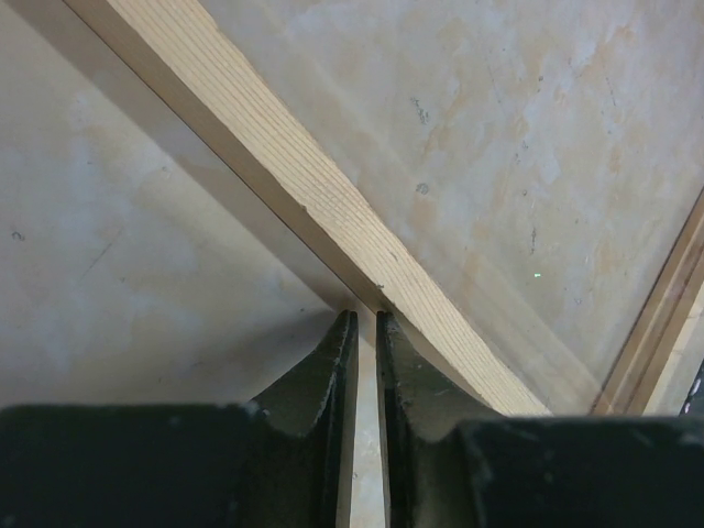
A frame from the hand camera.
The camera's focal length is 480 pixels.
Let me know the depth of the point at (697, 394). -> about 342 mm
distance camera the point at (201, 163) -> about 122 mm
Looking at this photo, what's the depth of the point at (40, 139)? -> about 103 mm
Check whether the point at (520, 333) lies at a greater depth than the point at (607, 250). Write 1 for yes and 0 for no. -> 0
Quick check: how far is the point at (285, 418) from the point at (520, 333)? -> about 160 mm
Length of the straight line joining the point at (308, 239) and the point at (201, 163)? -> about 35 mm
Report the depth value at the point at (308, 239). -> about 137 mm
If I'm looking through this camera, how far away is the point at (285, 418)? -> about 73 mm
